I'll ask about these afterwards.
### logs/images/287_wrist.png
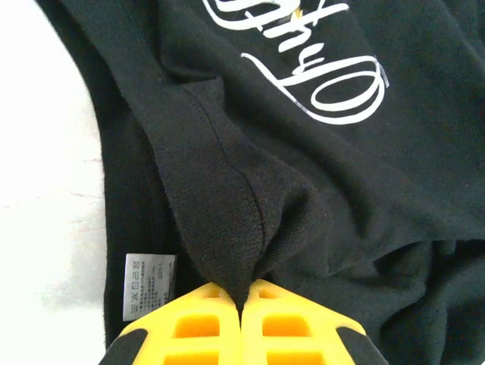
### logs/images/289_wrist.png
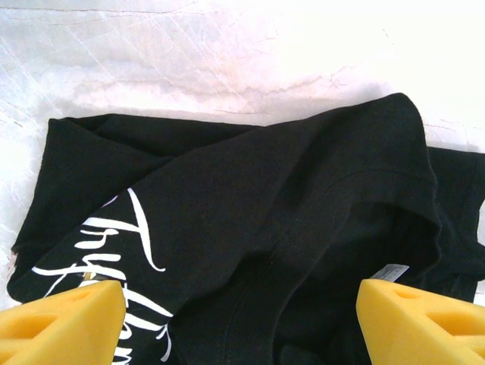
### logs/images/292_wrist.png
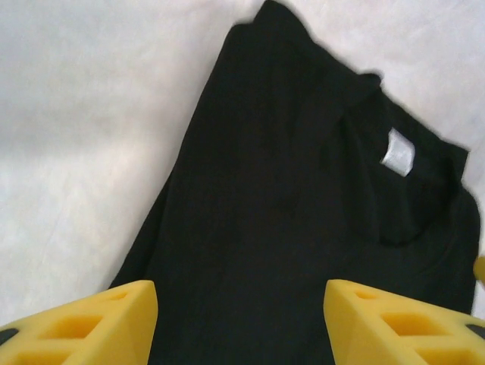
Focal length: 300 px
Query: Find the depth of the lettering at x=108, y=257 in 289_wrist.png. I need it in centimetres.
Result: approximately 15.6cm
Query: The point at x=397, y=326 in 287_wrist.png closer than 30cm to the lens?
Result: yes
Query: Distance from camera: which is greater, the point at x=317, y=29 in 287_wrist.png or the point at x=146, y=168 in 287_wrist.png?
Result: the point at x=317, y=29 in 287_wrist.png
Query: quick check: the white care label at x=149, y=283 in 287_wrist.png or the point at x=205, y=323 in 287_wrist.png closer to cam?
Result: the point at x=205, y=323 in 287_wrist.png
